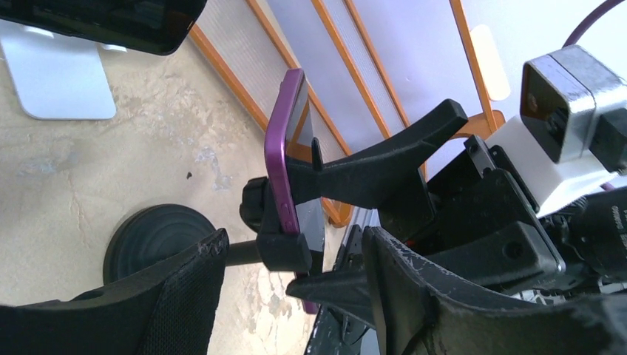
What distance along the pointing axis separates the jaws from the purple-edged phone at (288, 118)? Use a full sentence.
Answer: Counting only the direction the gripper points, the purple-edged phone at (288, 118) is ahead of the jaw tips by 1.3 in.
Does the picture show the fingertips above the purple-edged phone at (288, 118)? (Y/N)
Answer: N.
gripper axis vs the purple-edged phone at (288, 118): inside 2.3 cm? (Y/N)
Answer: N
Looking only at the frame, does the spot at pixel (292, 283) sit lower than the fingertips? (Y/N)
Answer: Y.
